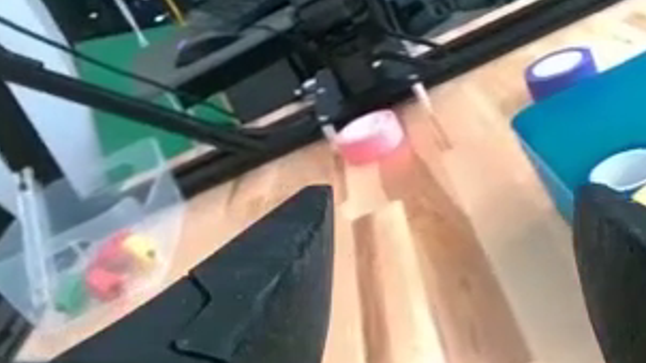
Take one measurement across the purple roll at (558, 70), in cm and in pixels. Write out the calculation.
Physical span: about 6.2 cm
Edge pixels: (526, 85), (592, 55)
Span in the image = sqrt((592 - 526)^2 + (85 - 55)^2) = 72 px
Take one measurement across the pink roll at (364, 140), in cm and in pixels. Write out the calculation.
Physical span: about 6.3 cm
Edge pixels: (340, 153), (399, 123)
Span in the image = sqrt((399 - 340)^2 + (153 - 123)^2) = 66 px
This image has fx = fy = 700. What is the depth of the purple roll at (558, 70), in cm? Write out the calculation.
Depth = focal length * physical span / span in the image = 700 * 6.2 / 72 = 60.3 cm
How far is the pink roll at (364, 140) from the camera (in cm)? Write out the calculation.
Depth = focal length * physical span / span in the image = 700 * 6.3 / 66 = 66.8 cm
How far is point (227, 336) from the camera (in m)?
0.06
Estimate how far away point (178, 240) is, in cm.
67.6
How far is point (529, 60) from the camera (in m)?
0.72
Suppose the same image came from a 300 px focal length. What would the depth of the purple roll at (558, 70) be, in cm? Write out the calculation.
Depth = focal length * physical span / span in the image = 300 * 6.2 / 72 = 25.8 cm
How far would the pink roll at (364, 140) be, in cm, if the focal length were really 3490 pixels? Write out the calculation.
Depth = focal length * physical span / span in the image = 3490 * 6.3 / 66 = 333.1 cm
